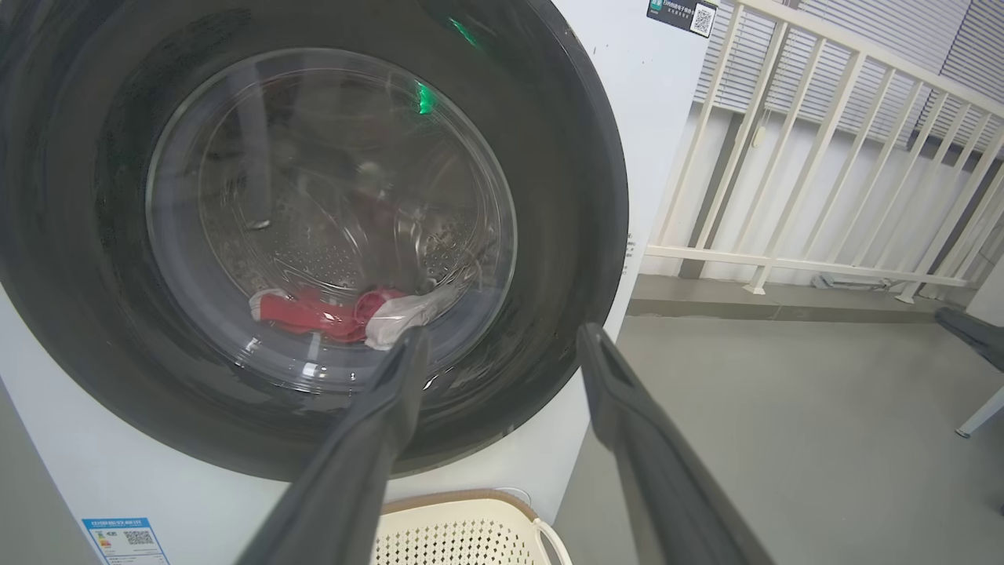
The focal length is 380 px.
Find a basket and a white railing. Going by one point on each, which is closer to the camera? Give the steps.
Basket: pixel (468, 526), depth ≈ 47.0 cm
White railing: pixel (911, 210), depth ≈ 157.2 cm
Comparison: 47.0 < 157.2
Closer to the camera: basket
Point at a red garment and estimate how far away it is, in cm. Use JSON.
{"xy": [301, 315], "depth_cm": 41.4}
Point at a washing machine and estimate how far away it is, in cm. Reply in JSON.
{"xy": [186, 230], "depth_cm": 31.6}
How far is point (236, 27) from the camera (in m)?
0.233
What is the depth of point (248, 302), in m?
0.391
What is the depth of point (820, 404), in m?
1.010
